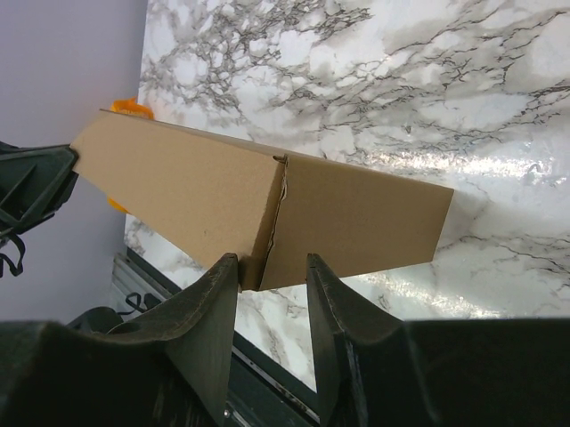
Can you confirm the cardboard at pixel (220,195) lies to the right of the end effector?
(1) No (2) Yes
(1)
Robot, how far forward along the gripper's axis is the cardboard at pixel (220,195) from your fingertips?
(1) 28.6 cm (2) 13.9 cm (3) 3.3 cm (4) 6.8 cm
(3)
